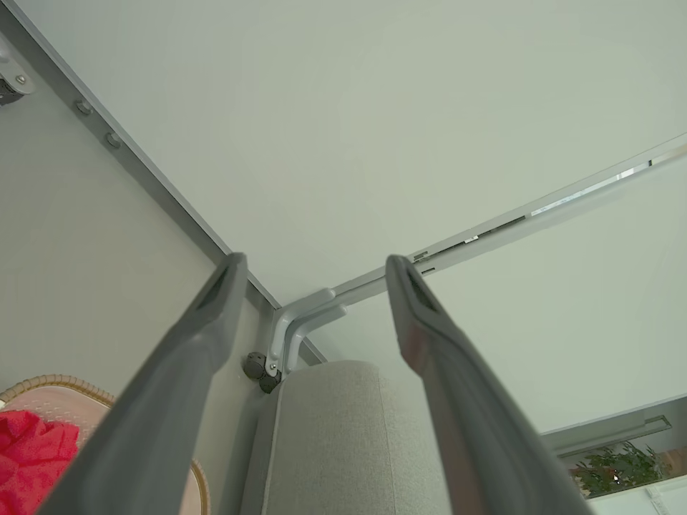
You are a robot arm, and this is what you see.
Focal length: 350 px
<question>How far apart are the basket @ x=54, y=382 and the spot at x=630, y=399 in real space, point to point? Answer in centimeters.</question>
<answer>approx. 162.8 cm</answer>
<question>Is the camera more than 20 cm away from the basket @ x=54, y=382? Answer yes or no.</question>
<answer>yes</answer>
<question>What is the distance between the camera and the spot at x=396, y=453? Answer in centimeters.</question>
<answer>approx. 60.2 cm</answer>
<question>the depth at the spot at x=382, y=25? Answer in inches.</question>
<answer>approx. 23.3 in</answer>
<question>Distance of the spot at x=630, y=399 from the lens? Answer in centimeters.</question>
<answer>approx. 127.8 cm</answer>
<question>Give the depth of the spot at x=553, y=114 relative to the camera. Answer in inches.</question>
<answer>approx. 27.6 in</answer>
